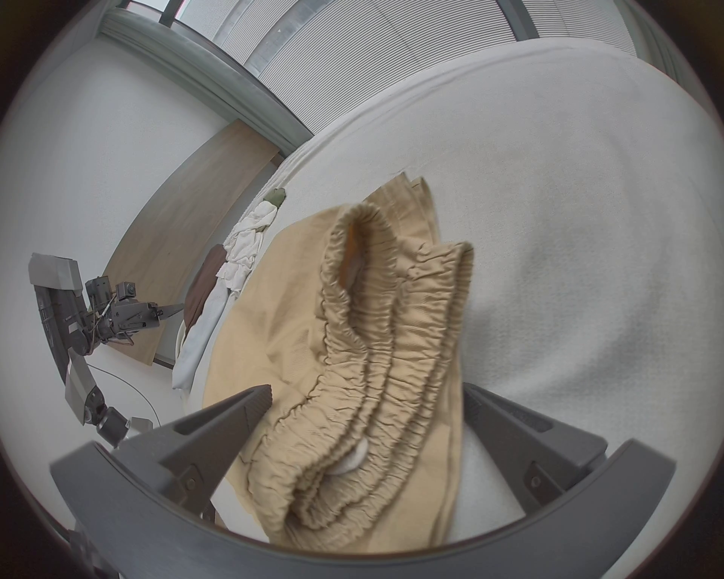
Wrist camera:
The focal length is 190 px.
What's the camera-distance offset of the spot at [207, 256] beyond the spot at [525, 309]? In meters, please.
0.501 m

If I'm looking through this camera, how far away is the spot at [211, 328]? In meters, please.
0.372 m

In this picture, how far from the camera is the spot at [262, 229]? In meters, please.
0.431 m

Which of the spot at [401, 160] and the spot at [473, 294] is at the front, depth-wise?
The spot at [473, 294]

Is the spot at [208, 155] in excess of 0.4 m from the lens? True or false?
True

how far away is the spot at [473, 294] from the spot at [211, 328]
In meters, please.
0.492 m

